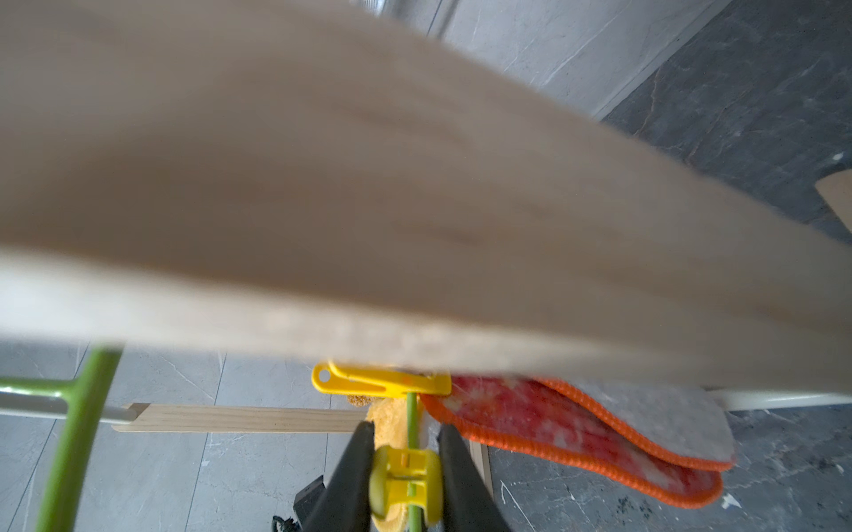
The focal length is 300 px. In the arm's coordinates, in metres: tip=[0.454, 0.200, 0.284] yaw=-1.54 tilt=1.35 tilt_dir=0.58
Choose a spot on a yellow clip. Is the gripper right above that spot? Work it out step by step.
Yellow clip: pixel (404, 468)
Spot straight below the gripper: (810, 448)
Gap right in the image ≈ -0.008 m
Gap up in the image ≈ -0.008 m
Image right, in the arm's axes = (cos(yaw), sin(yaw)) = (cos(-1.54), sin(-1.54)) = (0.031, -1.000)
Image up, in the arm's axes = (-sin(yaw), cos(yaw)) = (1.000, 0.031)
Move = gap right × image right + gap up × image up = -0.008 × (0.031, -1.000) + (-0.008) × (1.000, 0.031) = (-0.008, 0.008) m
Target = tip + move = (0.454, 0.200) + (-0.008, 0.008) = (0.446, 0.208) m
Distance to move = √((-0.008)² + 0.008²) = 0.011 m
Lined up (within 0.02 m)? 0.011 < 0.02, so yes
